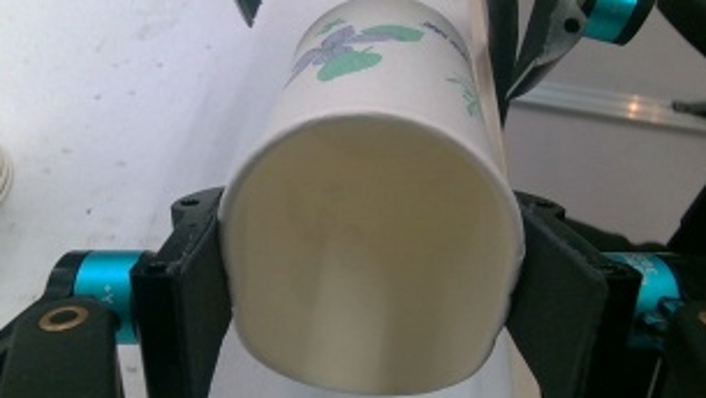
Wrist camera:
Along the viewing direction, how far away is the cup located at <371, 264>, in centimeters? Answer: 8.8
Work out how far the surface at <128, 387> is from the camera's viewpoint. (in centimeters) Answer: 18.9
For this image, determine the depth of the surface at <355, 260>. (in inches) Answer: 3.5
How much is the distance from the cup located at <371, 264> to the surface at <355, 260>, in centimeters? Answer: 0.3
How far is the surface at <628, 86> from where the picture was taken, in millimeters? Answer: 1259
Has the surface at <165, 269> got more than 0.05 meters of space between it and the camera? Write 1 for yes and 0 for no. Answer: 1
